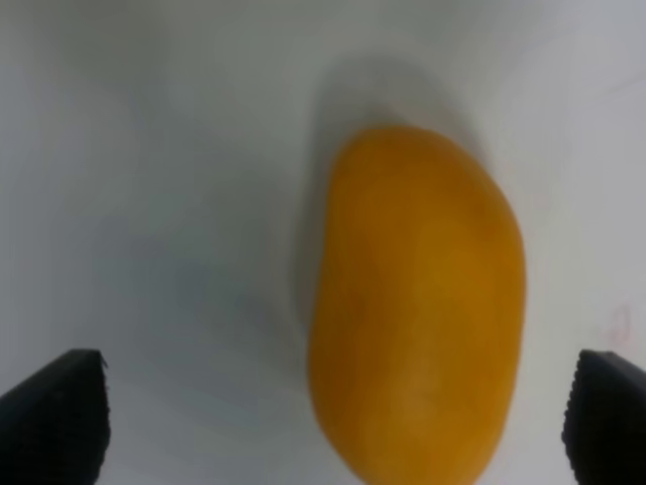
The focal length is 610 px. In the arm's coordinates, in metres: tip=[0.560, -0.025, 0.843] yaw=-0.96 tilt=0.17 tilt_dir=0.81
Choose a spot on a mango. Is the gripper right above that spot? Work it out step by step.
Mango: pixel (415, 302)
Going straight down, the gripper lands at: (334, 301)
Offset right in the image ≈ 0.021 m
Offset up in the image ≈ 0.004 m
Image right, in the arm's axes = (cos(yaw), sin(yaw)) = (cos(-0.96), sin(-0.96)) = (0.574, -0.819)
Image up, in the arm's axes = (-sin(yaw), cos(yaw)) = (0.819, 0.574)
Move = offset right * image right + offset up * image up = 0.021 * (0.574, -0.819) + 0.004 * (0.819, 0.574) = (0.015, -0.015) m
Goal = tip + move = (0.560, -0.025) + (0.015, -0.015) = (0.575, -0.040) m
Length of the move = sqrt(0.015^2 + (-0.015)^2) = 0.021 m
Lined up (within 0.02 m)? 0.021 >= 0.02, so no
